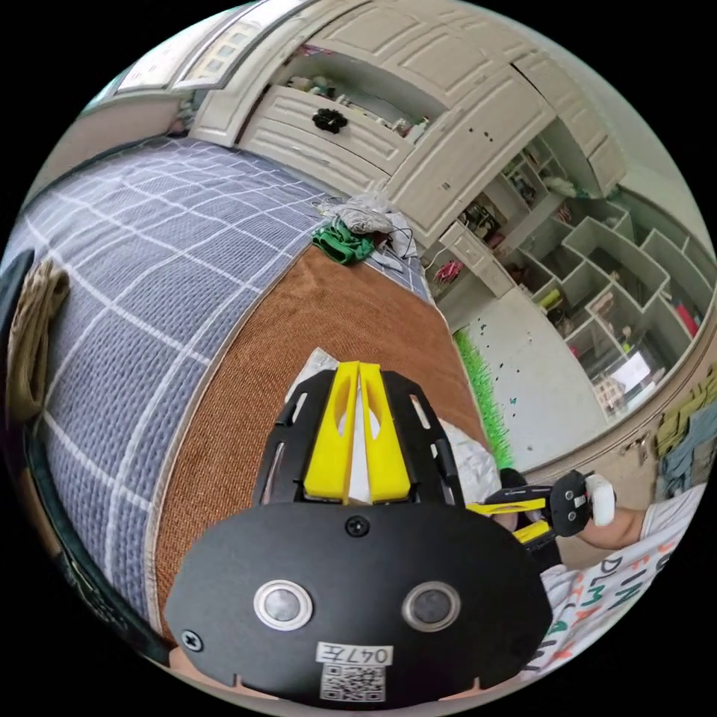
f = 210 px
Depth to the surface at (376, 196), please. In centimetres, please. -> 124.2 cm from the camera.
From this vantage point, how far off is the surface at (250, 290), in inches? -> About 16.9 in.
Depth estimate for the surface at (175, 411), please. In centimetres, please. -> It's roughly 21.7 cm from the lens.
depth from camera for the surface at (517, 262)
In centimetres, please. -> 201.1 cm or so.
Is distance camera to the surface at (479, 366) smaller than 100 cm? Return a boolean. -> false
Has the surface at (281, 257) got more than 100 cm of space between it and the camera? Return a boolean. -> false
